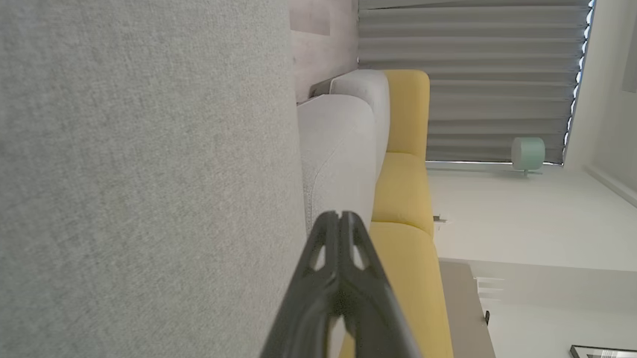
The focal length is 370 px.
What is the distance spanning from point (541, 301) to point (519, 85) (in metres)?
2.123

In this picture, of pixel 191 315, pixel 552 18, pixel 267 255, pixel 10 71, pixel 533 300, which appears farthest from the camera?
pixel 552 18

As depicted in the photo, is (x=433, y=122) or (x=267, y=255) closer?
(x=267, y=255)

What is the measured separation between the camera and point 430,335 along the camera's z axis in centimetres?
104.1

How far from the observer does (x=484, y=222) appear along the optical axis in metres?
2.321

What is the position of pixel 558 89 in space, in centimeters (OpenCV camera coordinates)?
(216.9, -81.3, 317.6)

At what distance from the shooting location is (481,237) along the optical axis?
2134mm

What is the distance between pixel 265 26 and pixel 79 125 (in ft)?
0.645

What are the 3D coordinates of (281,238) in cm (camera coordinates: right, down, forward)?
(-3.2, 5.2, 31.7)

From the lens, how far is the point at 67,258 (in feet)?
0.384

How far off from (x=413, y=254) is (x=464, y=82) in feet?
7.925

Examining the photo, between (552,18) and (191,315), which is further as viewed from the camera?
(552,18)

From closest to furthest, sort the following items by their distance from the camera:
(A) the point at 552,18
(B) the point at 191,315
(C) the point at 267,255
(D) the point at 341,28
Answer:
(B) the point at 191,315 < (C) the point at 267,255 < (D) the point at 341,28 < (A) the point at 552,18

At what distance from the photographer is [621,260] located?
1.826 meters

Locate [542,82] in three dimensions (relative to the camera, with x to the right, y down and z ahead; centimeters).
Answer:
(202.1, -87.6, 318.0)

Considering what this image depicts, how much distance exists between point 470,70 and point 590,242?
6.112 ft

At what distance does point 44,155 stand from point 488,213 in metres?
2.666

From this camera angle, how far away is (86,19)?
4.87 inches

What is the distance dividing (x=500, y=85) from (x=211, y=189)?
3.622 meters

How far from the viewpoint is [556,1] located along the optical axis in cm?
295.5

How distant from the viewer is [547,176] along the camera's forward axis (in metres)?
3.103

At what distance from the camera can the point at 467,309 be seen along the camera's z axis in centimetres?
156.7
